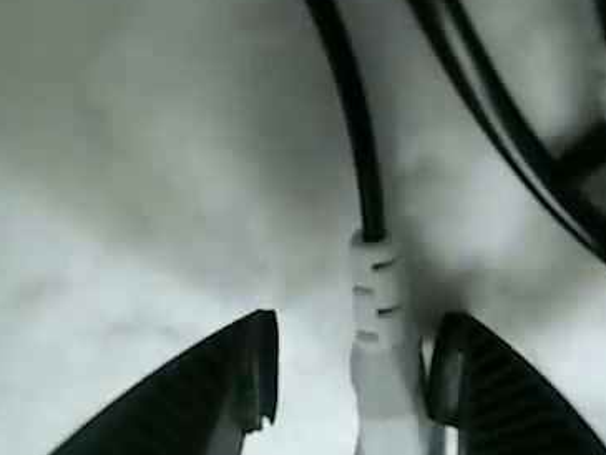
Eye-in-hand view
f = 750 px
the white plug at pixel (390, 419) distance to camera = 11.6 cm
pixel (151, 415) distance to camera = 10.4 cm
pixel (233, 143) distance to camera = 11.4 cm
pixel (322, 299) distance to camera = 12.7 cm
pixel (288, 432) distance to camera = 14.5 cm
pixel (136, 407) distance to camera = 10.5 cm
